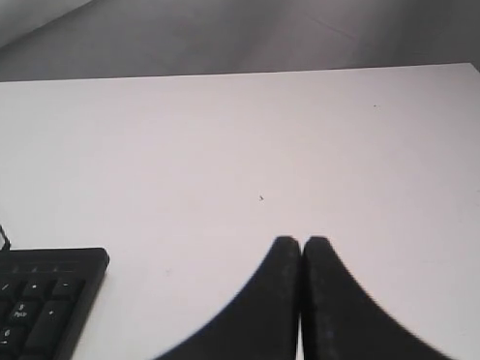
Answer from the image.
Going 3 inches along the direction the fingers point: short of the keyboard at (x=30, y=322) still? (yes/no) yes
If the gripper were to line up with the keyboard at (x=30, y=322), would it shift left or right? left
